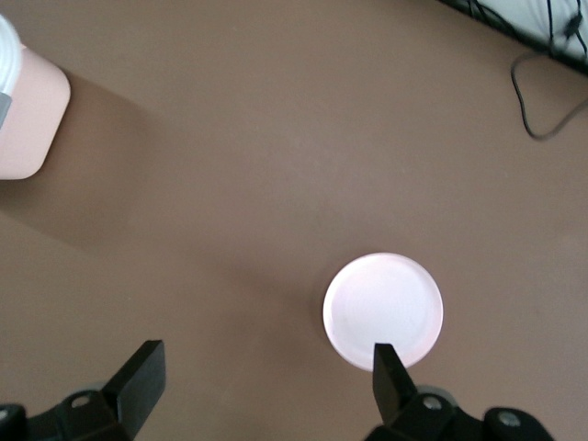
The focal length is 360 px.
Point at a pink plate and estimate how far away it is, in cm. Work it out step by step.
Location: (381, 310)
Edges: (322, 317), (442, 305)
Span in pixels = sqrt((442 - 322)^2 + (317 - 305)^2) = 121 px
Actual span: about 18.8 cm
Distance = focal length * actual span / span in pixels = 360 * 18.8 / 121 = 55.9 cm
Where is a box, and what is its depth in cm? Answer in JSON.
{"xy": [28, 119], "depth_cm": 49.5}
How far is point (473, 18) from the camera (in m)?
0.554
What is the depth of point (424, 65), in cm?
55.7
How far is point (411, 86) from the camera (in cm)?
55.9
